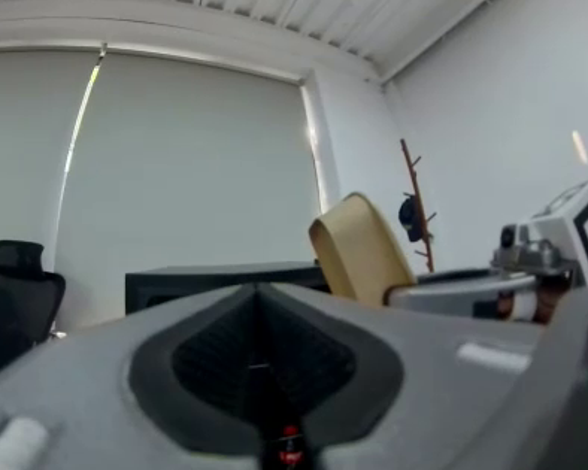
### Which one is more in the foreground, the spot at pixel (99, 42) or the spot at pixel (366, 76)?
The spot at pixel (99, 42)

### Which one is more in the foreground, the spot at pixel (323, 81) or the spot at pixel (245, 206)?
The spot at pixel (245, 206)

### Which one is more in the foreground, the spot at pixel (167, 248) or the spot at pixel (291, 239)?
The spot at pixel (167, 248)

### Length of the straight line joining the spot at pixel (99, 42) and the spot at pixel (245, 206)?
1.70 meters

### In this picture, how far from the camera is the spot at pixel (197, 14)?
1.05 meters

### How distant is the spot at pixel (197, 14) from the spot at pixel (323, 81)?
1.20 meters

### Between the spot at pixel (167, 248) and the spot at pixel (366, 76), how far is it?
2.42 meters

